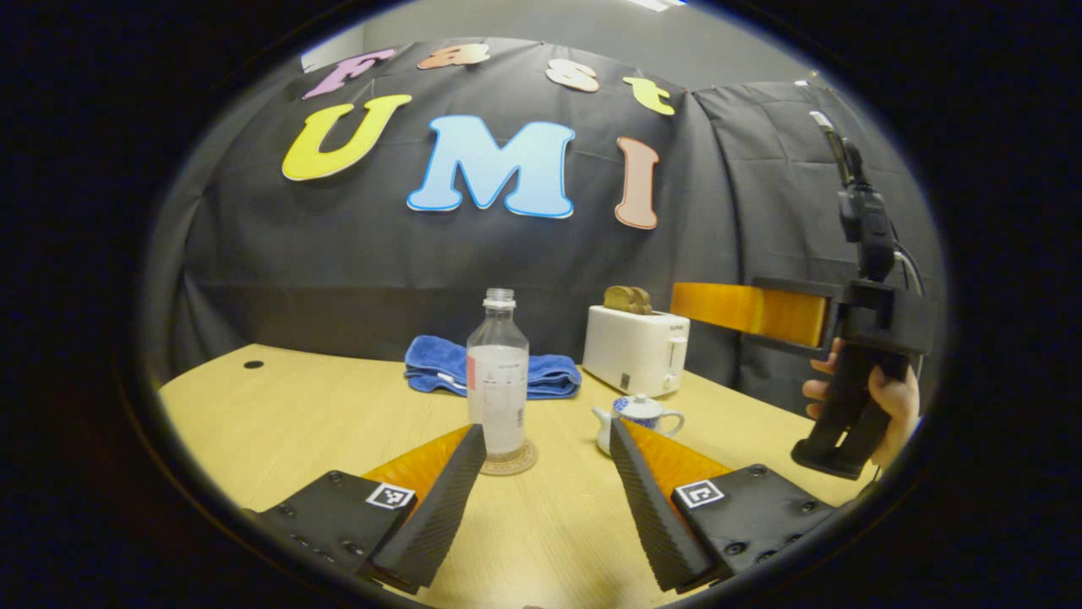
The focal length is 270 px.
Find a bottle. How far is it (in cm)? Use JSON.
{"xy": [497, 345], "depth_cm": 24.7}
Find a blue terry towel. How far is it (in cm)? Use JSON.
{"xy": [434, 353], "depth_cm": 51.5}
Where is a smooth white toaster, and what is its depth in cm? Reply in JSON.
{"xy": [636, 343], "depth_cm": 47.4}
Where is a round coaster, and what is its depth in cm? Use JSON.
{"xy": [512, 466], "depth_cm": 25.5}
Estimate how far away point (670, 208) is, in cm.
67.9
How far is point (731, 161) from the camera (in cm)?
62.5
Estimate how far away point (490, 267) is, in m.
0.57
